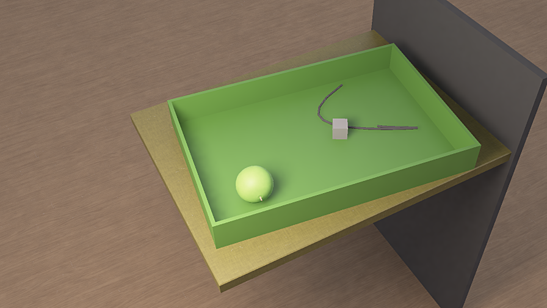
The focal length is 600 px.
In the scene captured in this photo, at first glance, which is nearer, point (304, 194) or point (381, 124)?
point (304, 194)

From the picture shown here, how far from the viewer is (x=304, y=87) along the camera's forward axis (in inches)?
60.45

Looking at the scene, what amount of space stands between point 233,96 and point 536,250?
1297 mm

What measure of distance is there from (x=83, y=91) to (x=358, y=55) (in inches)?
66.44

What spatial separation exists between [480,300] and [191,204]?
1.162m

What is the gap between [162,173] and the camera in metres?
1.362

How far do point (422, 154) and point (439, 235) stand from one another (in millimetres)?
525

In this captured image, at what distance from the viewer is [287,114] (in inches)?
58.29

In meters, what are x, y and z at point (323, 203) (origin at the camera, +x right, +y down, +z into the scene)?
(0.102, 0.102, 1.233)

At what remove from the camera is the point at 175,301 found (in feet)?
6.622

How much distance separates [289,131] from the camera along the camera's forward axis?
144.0 cm

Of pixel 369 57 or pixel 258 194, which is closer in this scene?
pixel 258 194

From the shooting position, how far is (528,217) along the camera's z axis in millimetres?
2210

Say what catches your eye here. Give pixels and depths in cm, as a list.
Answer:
- cube [339, 129]: 139.1 cm

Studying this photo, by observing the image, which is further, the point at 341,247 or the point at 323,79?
the point at 341,247

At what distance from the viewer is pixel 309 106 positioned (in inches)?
59.05

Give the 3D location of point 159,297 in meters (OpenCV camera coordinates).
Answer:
(-0.386, 0.486, 2.032)

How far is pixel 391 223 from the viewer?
81.62 inches
